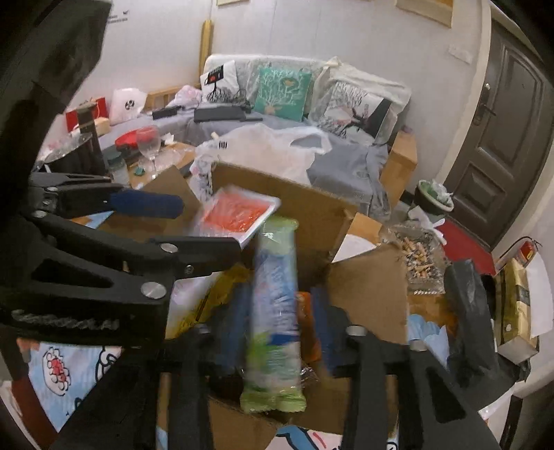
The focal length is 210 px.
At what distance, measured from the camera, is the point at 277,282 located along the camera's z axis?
12.4 cm

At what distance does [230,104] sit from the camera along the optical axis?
57.67 inches

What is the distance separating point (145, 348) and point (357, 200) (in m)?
0.88

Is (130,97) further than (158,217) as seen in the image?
Yes

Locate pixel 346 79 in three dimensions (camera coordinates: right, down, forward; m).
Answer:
(0.459, -1.024, 1.063)

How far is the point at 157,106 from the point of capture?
140.0 cm

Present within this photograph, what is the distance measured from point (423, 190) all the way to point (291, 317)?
51.02 inches

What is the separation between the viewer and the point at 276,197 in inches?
7.00

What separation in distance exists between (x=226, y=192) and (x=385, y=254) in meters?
0.14

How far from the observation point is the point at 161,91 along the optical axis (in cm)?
135.7

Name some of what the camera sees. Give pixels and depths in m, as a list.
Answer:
- green-blue packet (275, 311): 0.112 m

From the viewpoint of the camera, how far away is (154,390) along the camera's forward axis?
4.8 centimetres

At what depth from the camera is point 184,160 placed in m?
0.54

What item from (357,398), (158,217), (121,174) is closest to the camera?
(357,398)

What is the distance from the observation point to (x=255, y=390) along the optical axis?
85mm

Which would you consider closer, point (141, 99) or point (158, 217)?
point (158, 217)

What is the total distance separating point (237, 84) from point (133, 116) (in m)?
0.89

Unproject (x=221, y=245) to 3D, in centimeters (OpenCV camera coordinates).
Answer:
(-2.8, 0.5, 10.8)
